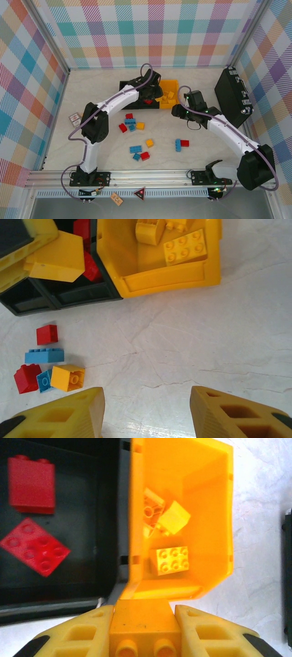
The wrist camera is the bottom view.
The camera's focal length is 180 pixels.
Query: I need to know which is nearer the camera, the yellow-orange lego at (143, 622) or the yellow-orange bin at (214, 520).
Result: Going with the yellow-orange lego.
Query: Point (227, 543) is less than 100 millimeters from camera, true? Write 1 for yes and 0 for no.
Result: 0
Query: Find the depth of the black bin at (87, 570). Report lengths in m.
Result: Somewhere near 0.199 meters.
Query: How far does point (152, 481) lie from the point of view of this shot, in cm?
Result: I'd estimate 23.4 centimeters.
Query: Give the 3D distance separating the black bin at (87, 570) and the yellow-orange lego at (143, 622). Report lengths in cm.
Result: It comes to 14.1 centimeters.
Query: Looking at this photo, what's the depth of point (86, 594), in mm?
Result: About 168 millimeters from the camera.
